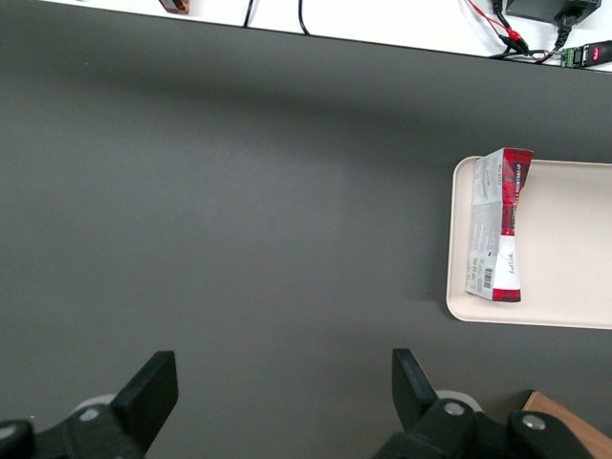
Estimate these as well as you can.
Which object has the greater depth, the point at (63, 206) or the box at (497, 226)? point at (63, 206)
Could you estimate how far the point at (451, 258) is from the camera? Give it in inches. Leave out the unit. 23.8
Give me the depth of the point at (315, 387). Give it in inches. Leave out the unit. 24.0
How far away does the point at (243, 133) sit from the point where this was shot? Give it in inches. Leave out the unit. 24.1
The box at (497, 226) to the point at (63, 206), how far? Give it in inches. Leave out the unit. 26.9
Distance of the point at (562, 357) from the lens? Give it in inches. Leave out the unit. 23.7
